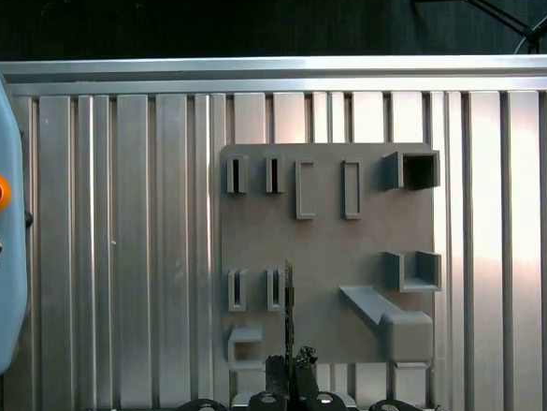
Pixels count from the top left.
depth at point (x=224, y=288): 14 inches.
point (x=93, y=9) vs point (x=406, y=98) closest: Point (x=406, y=98).
point (x=26, y=89) depth value: 15 inches.
